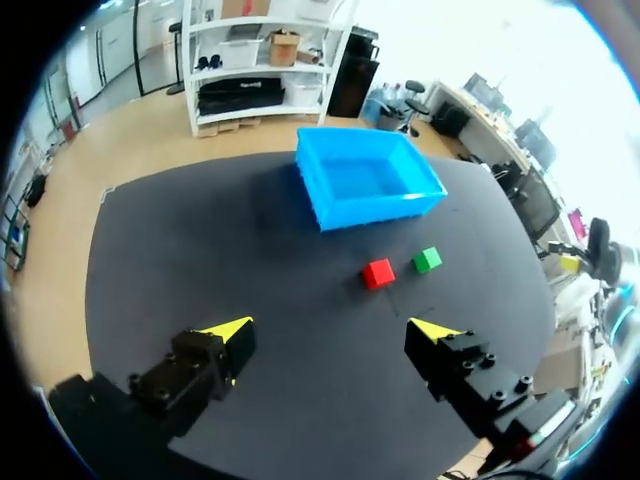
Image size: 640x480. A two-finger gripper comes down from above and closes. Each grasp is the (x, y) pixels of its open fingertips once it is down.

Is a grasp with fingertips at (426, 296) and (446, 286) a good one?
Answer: No

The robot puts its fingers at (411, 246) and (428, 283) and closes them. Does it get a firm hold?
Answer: Yes

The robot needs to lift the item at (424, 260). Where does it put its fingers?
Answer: [[420, 248], [434, 275]]

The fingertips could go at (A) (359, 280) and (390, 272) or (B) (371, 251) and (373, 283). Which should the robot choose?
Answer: A

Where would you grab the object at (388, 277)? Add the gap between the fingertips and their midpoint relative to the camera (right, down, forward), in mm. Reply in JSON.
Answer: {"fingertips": [[366, 252], [385, 302]], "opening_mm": 76, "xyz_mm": [64, 45, 286]}

